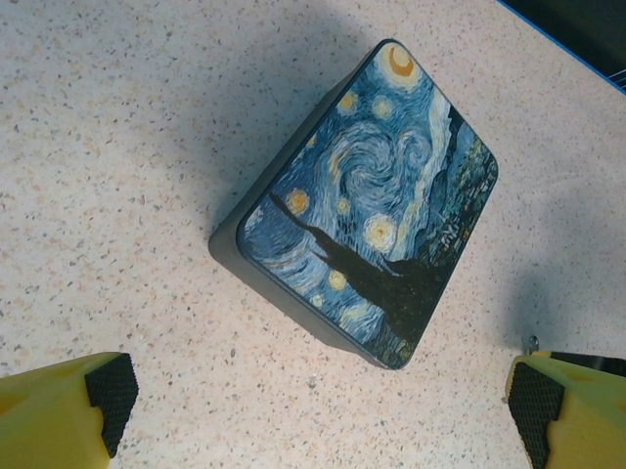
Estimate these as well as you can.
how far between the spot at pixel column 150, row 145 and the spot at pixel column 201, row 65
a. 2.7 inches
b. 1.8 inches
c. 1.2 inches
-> a
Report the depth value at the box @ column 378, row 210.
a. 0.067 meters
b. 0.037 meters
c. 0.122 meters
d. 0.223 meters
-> d
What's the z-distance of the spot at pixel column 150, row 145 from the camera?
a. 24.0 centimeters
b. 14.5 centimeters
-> a
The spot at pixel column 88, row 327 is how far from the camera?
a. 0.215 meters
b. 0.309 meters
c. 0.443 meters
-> a
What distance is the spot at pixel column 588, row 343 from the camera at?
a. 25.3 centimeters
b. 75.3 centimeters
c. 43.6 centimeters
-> c
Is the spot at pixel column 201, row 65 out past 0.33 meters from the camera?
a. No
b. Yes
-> a
